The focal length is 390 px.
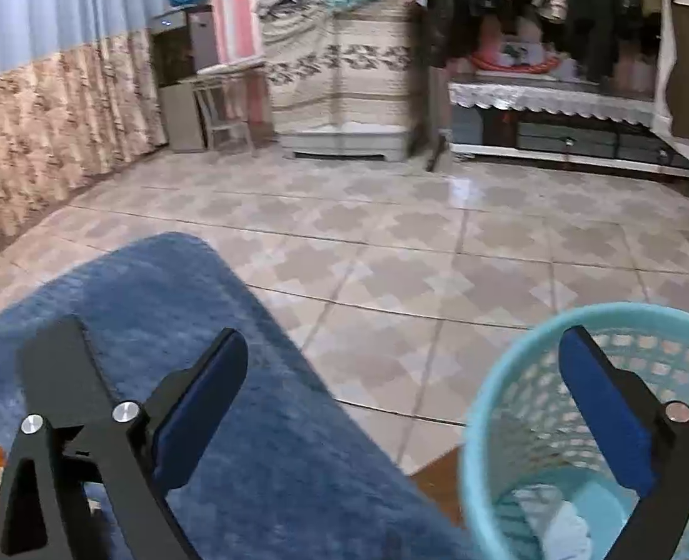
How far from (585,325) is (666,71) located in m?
1.511

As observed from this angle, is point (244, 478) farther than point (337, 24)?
No

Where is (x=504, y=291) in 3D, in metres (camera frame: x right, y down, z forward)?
(0.440, 0.041, 1.007)

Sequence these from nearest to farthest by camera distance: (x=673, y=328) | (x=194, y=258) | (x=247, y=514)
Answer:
(x=247, y=514) < (x=673, y=328) < (x=194, y=258)

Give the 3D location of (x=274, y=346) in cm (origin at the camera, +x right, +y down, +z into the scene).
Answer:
(-6.1, 5.8, 32.9)

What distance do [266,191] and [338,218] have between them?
483 mm

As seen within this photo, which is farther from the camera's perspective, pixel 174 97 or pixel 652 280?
pixel 174 97

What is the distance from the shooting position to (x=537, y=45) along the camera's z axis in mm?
1573

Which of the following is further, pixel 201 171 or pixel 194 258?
pixel 201 171

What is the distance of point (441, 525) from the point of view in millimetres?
174

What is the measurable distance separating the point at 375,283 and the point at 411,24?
1243 mm

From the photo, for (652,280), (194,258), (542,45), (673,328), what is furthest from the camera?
(542,45)

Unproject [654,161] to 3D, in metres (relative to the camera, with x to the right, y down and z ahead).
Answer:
(1.515, -0.536, 1.379)

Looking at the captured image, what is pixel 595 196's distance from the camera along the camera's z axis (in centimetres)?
137.4

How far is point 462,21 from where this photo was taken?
4.486 feet

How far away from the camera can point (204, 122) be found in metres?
2.369

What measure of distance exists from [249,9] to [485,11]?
1603 millimetres

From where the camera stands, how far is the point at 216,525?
165 mm

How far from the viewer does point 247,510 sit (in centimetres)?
17.3

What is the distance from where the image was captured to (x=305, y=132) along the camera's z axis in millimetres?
1922

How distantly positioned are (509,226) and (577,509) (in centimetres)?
111.8

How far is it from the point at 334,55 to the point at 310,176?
1.979 ft

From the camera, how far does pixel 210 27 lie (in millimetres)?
2148
